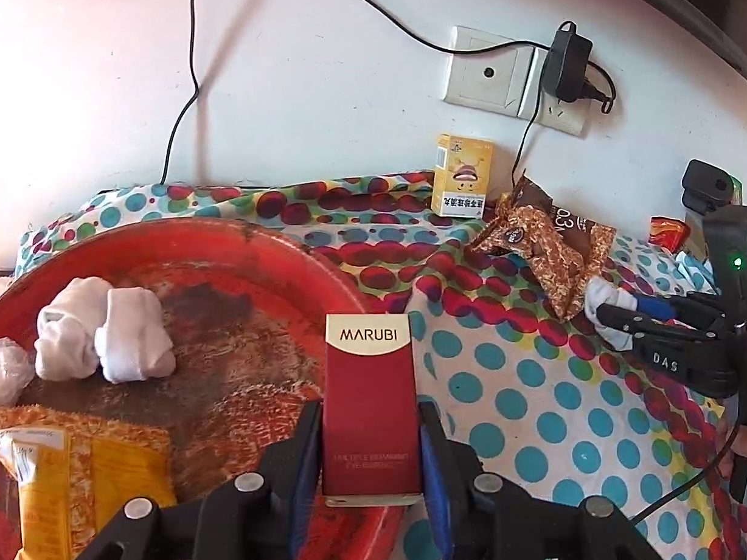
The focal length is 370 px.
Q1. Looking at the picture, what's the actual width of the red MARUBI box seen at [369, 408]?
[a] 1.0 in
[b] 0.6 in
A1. [a] 1.0 in

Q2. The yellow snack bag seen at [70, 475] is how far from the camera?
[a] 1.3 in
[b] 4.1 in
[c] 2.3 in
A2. [b] 4.1 in

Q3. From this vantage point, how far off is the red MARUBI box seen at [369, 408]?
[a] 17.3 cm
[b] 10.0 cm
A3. [b] 10.0 cm

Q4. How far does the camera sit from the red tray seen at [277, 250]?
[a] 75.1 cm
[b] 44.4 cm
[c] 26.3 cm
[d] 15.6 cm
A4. [c] 26.3 cm

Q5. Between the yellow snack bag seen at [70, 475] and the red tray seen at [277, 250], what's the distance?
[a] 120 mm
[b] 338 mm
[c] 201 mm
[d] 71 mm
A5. [c] 201 mm

